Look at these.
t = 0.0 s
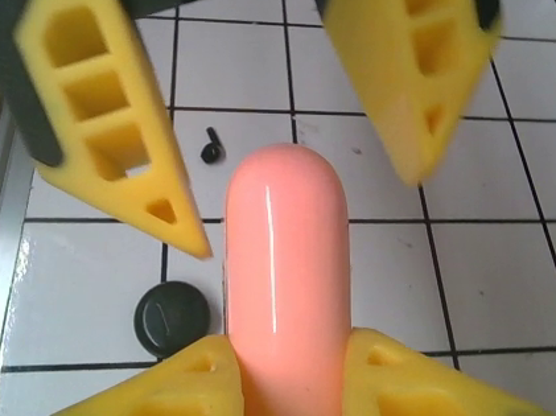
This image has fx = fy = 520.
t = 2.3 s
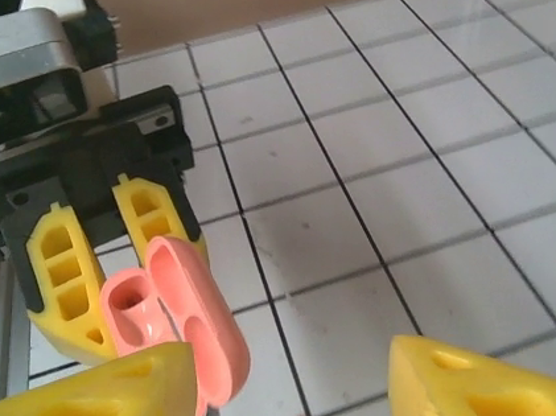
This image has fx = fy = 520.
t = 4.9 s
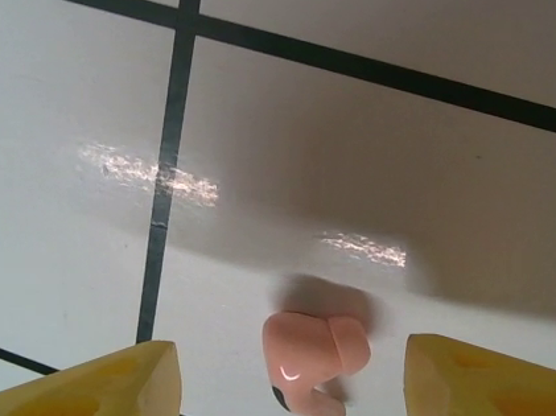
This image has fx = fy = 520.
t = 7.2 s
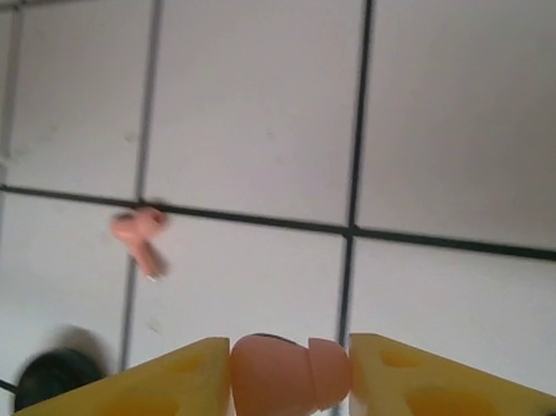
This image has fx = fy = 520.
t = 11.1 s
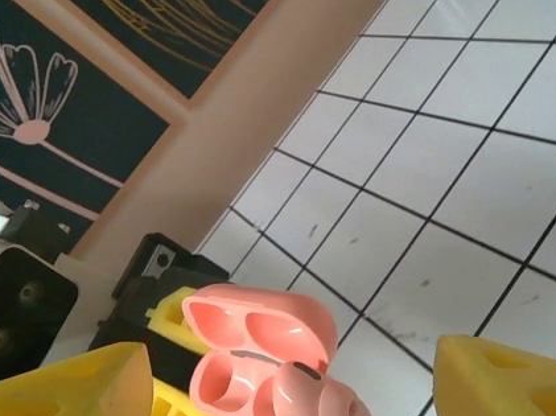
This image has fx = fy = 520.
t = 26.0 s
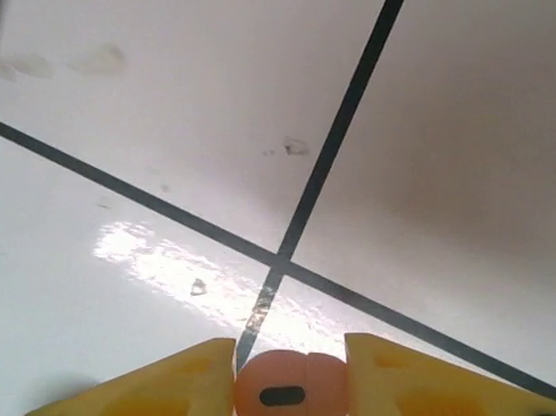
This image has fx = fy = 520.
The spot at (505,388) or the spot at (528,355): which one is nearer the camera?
spot at (505,388)
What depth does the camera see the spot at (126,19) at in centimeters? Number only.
13.1
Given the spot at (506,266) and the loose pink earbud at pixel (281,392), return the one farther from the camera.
spot at (506,266)
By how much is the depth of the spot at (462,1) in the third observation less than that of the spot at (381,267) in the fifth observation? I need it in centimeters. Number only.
38.5
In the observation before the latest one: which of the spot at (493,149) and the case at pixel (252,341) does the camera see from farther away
spot at (493,149)
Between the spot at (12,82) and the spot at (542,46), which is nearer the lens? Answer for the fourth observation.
spot at (542,46)
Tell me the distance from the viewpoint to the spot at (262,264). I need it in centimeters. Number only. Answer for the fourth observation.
20.0
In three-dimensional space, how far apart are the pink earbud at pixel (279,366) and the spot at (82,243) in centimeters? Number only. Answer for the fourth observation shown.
18.9
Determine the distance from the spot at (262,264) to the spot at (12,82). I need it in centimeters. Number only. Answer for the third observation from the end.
18.0
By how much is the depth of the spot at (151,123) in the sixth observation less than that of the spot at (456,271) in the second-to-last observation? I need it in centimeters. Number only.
27.3
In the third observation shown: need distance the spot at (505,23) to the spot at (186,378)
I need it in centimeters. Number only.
10.6
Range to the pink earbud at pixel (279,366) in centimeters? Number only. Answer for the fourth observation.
8.3
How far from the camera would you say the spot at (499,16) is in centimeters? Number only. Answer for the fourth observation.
16.0
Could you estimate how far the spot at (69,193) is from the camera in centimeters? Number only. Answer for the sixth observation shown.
14.7
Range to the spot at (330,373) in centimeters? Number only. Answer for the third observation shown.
10.8
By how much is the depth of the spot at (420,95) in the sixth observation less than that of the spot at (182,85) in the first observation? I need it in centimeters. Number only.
31.3
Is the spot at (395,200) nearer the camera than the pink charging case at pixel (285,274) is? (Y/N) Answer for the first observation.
N.
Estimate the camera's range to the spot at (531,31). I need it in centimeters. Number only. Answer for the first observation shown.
52.0
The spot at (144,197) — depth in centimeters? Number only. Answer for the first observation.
10.5
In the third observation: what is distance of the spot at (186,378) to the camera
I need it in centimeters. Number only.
13.2
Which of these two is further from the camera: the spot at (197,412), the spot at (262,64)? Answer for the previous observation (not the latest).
spot at (262,64)
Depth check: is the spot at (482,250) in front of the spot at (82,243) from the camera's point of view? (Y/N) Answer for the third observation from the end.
Y.
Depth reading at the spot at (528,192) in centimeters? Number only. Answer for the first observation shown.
43.5
